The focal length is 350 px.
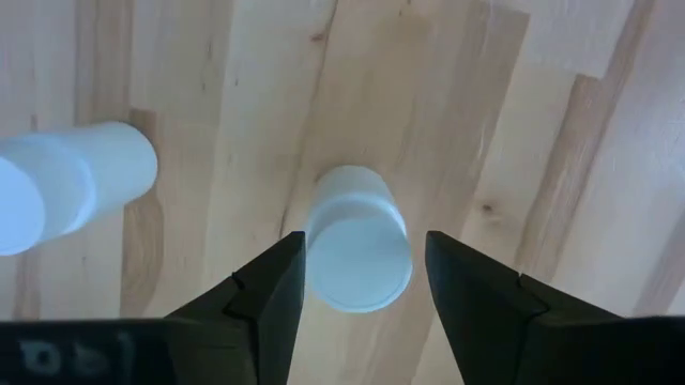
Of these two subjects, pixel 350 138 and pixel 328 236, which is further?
pixel 350 138

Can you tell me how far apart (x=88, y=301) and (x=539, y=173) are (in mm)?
254

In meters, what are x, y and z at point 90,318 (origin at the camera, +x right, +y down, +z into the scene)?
(-0.148, 0.074, 0.204)

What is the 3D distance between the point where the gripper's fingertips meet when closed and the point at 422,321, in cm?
11.1

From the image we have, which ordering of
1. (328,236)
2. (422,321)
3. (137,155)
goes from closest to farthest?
(328,236) → (137,155) → (422,321)

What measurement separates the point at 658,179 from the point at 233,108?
0.711 feet

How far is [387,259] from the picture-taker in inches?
3.78

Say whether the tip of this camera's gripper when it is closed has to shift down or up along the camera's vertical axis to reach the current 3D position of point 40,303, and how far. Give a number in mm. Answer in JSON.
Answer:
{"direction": "down", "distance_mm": 44}

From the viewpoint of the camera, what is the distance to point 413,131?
0.17 meters

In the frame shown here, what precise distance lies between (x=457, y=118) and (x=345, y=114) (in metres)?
0.05

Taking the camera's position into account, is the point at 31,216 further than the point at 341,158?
No

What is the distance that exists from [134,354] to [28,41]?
19.4 centimetres

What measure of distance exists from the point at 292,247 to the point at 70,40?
155mm

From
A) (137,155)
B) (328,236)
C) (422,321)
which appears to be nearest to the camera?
(328,236)

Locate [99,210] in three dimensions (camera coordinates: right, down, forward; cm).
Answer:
(-9.3, 0.7, 13.2)

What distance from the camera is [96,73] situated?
0.531 feet

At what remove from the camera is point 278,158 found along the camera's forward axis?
0.17 m

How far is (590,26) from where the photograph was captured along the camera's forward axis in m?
0.16

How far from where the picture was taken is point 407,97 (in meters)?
0.17

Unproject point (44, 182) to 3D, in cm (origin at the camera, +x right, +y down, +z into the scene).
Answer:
(-9.4, -0.3, 10.9)

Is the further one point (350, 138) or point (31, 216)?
point (350, 138)

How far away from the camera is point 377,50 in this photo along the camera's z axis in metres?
0.16

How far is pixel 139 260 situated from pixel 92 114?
0.256 ft

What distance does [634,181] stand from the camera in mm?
177

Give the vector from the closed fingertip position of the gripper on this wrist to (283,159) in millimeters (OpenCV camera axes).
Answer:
(-40, -35, 64)

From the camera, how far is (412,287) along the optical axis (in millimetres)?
192

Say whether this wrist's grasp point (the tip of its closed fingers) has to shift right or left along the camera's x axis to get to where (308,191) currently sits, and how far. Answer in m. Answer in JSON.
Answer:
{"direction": "left", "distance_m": 0.027}
